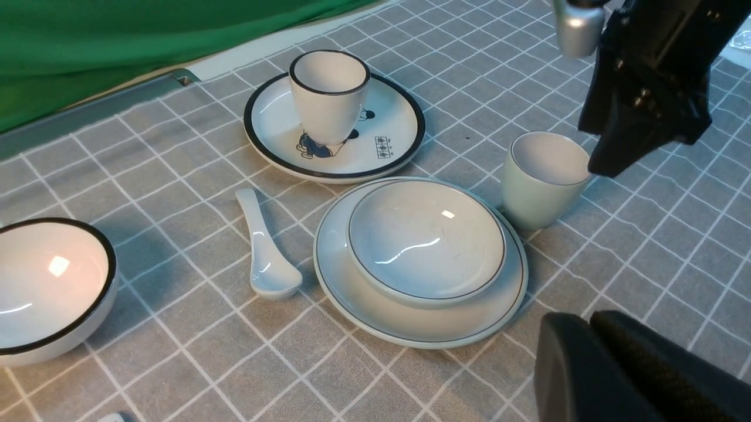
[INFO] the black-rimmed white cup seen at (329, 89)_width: 6.7 cm
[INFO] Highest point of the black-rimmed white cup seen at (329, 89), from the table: 8.4 cm
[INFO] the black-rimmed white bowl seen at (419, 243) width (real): 12.7 cm
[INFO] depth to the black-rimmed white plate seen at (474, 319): 41.8 cm
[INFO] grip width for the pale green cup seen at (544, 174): 6.8 cm
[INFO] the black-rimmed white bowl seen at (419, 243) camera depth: 46.8 cm
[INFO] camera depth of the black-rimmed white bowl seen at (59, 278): 39.5 cm
